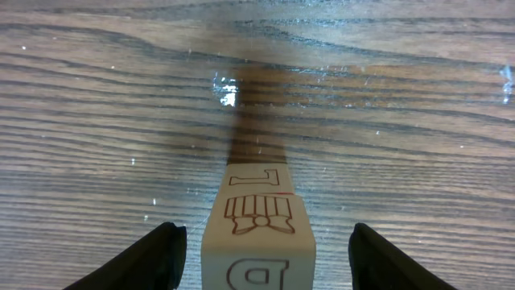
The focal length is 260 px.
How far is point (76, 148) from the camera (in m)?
0.124
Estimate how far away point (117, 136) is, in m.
0.122
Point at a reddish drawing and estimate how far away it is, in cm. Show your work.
Position in the image: (254, 210)
Edges: (224, 214), (291, 214)
Apparent size = 291 - 224 = 67 px
True size: about 2.1 cm
Distance from the camera = focal length * true size / apparent size = 260 * 2.1 / 67 = 8.1 cm
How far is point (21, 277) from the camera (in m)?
0.145
